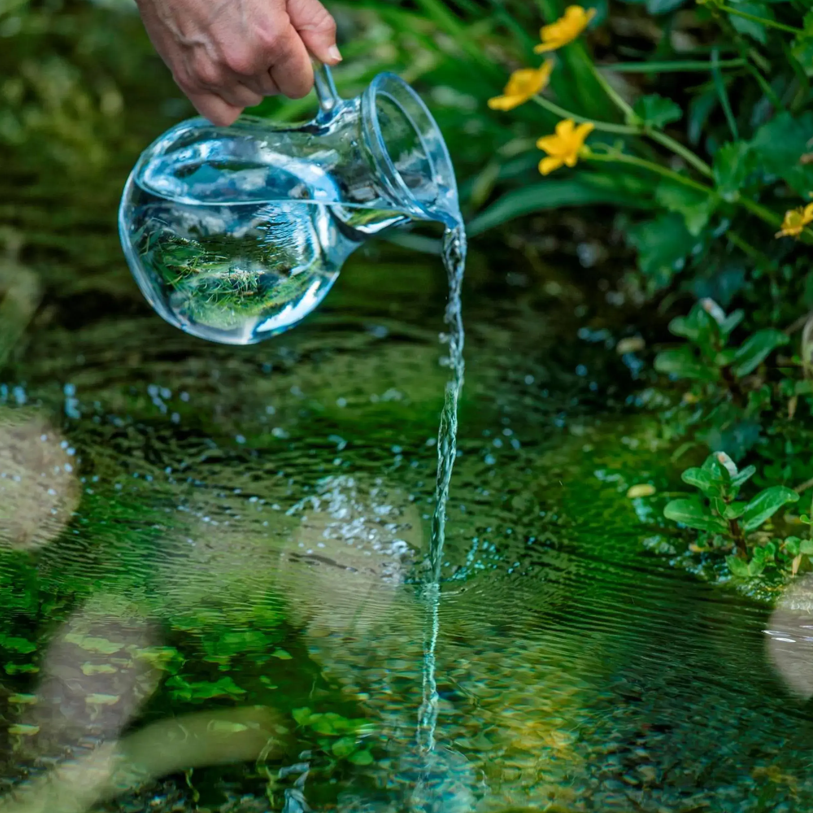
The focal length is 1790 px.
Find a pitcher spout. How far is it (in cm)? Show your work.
Position in the image: (409, 150)
Edge pixels: (375, 78), (449, 225)
Apparent size = √((449 − 375)² + (225 − 78)²) = 165 px
Physical size ≈ 9.6 cm
Distance from the camera = focal length × physical size ÷ apparent size = 1790 × 9.6 ÷ 165 = 104.1 cm
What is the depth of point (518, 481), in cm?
114.6
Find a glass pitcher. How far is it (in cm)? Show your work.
Position in the image: (277, 208)
Edge pixels: (133, 271), (437, 133)
Apparent size = √((437 − 133)² + (271 − 133)²) = 334 px
Physical size ≈ 19.2 cm
Distance from the camera = focal length × physical size ÷ apparent size = 1790 × 19.2 ÷ 334 = 102.9 cm
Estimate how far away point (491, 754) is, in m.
0.879
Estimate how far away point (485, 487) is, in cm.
113.7
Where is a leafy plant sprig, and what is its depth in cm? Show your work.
Position in the image: (726, 502)
Edge pixels: (670, 501), (797, 500)
Apparent size = √((797 − 670)² + (501 − 500)²) = 127 px
Physical size ≈ 7.1 cm
Distance from the camera = focal length × physical size ÷ apparent size = 1790 × 7.1 ÷ 127 = 100.1 cm
